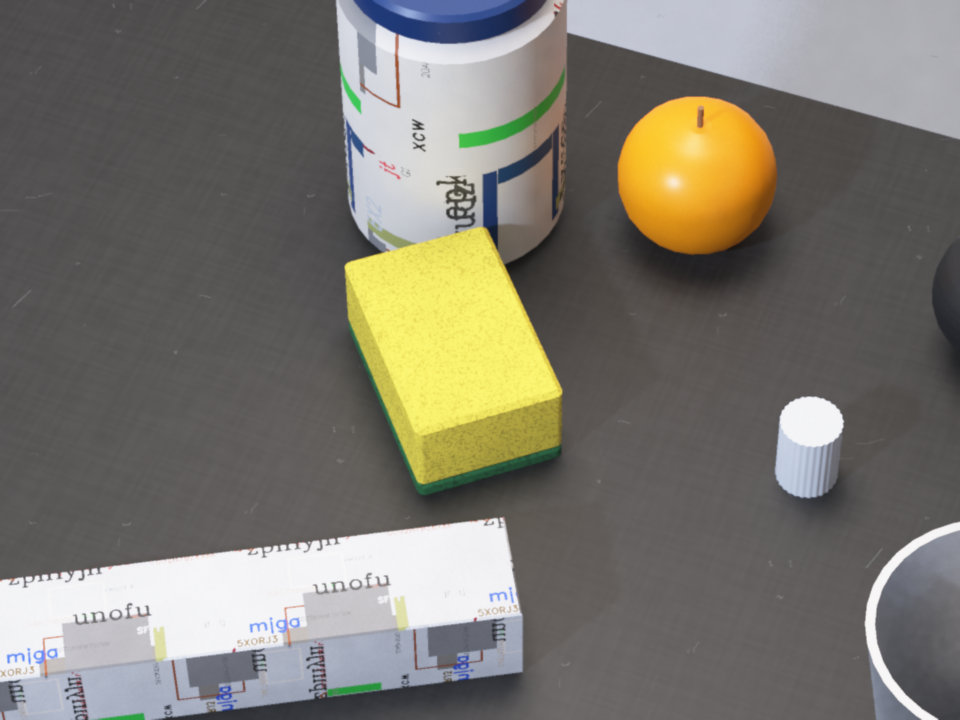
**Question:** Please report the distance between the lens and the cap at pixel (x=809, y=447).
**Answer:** 4.2 feet

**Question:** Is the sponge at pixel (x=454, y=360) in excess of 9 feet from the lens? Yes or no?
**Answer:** No

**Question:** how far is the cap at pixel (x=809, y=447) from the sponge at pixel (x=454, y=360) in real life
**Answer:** 0.4 feet

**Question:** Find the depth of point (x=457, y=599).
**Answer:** 4.0 feet

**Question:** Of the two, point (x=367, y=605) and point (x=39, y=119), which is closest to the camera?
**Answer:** Point (x=367, y=605)

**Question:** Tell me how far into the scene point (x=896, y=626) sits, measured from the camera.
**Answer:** 3.8 feet

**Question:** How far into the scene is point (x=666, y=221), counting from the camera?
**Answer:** 4.4 feet

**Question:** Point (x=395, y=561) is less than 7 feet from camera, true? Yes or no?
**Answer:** Yes

